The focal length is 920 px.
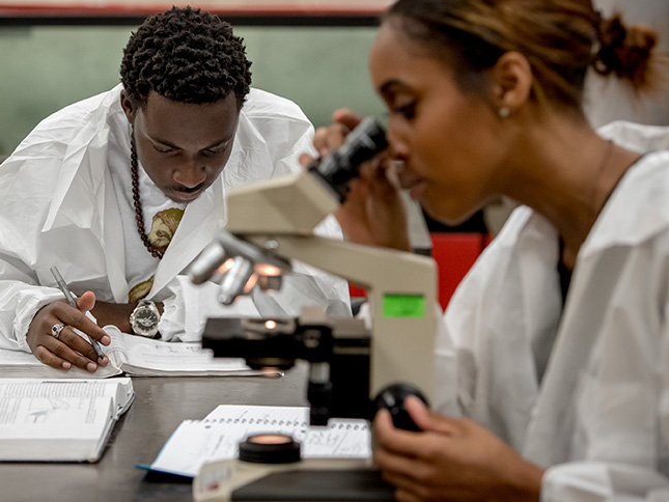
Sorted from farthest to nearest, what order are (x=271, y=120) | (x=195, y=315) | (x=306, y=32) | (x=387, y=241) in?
1. (x=306, y=32)
2. (x=271, y=120)
3. (x=195, y=315)
4. (x=387, y=241)

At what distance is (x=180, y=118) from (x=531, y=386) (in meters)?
0.84

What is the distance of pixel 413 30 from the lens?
1.02m

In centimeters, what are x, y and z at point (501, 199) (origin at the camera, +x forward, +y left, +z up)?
(120, -22, 7)

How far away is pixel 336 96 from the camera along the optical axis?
3.61m

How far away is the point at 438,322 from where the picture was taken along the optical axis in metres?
1.12

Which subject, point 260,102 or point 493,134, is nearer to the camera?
point 493,134

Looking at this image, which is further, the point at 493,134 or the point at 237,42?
the point at 237,42

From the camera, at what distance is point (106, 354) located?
154cm

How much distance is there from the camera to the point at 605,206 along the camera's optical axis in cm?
103

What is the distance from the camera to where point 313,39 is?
3.52 metres

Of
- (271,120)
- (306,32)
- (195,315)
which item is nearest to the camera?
(195,315)

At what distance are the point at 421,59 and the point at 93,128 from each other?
1.07m

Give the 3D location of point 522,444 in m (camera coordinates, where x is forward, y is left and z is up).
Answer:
(1.13, -0.23, -0.24)

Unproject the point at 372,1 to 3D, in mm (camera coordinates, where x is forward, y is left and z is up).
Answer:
(3995, -167, 1090)

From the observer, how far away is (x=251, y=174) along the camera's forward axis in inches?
77.3

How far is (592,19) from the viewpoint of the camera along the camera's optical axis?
3.42 ft

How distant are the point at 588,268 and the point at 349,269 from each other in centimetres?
25

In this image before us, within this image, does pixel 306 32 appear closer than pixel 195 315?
No

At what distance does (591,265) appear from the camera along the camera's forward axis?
38.2 inches

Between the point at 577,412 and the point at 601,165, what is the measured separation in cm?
28

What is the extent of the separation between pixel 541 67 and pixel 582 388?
0.35 m

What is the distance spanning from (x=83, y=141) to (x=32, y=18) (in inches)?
73.2
